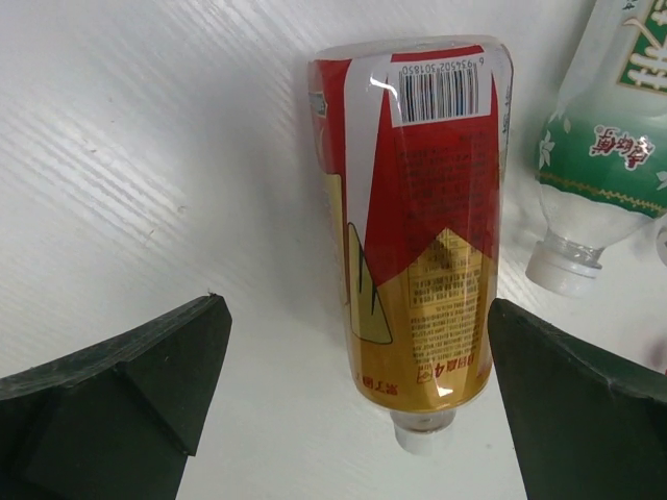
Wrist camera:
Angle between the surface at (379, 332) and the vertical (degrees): 46
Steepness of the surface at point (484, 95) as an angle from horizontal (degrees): 11
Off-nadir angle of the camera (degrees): 22
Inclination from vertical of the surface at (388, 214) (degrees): 66
